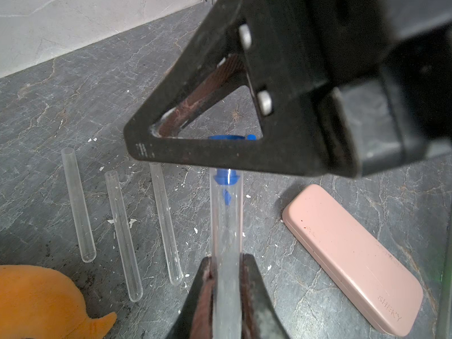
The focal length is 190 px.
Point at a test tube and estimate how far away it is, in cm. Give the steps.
Location: (129, 261)
Edge pixels: (110, 170), (137, 300)
Size in the image = sqrt((137 - 110)**2 + (300 - 170)**2) = 133 px
Actual size ~ 15.6 cm
Depth = focal length * actual size / size in the image = 190 * 15.6 / 133 = 22.3 cm
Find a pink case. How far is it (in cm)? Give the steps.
Location: (376, 283)
Edge pixels: (334, 281), (377, 241)
Size in the image = sqrt((377 - 334)**2 + (281 - 241)**2) = 59 px
Actual size ~ 7.2 cm
Depth = focal length * actual size / size in the image = 190 * 7.2 / 59 = 23.2 cm
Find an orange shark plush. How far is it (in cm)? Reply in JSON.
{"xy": [14, 301], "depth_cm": 15.7}
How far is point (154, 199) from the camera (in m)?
0.261
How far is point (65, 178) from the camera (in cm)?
25.8
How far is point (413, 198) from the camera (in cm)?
31.1
